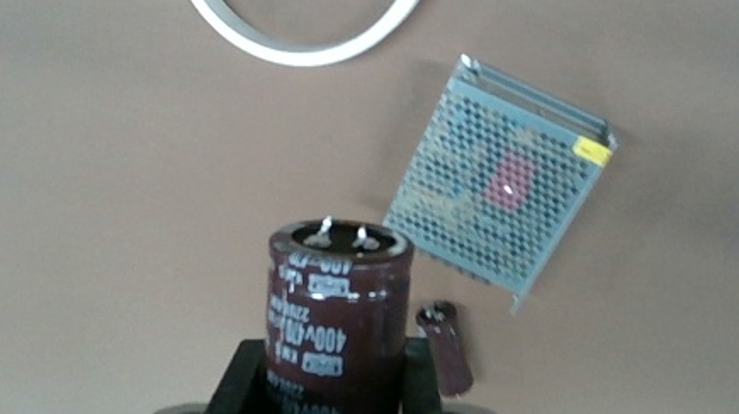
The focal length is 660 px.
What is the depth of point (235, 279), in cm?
50.3
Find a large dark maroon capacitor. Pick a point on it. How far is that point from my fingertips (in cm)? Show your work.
Where the fingertips would meet: at (332, 398), depth ≈ 16.4 cm
Large dark maroon capacitor: at (335, 330), depth ≈ 12.6 cm
Forward = object depth - fingertip depth = 12.6 - 16.4 = -3.8 cm
Right of the fingertips ≈ 0.3 cm
Down from the fingertips ≈ -2.8 cm
Total distance = sqrt(forward^2 + right^2 + down^2) = sqrt((-3.8)^2 + 0.3^2 + (-2.8)^2) = 4.7 cm
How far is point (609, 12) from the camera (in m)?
0.382
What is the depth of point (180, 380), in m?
0.550
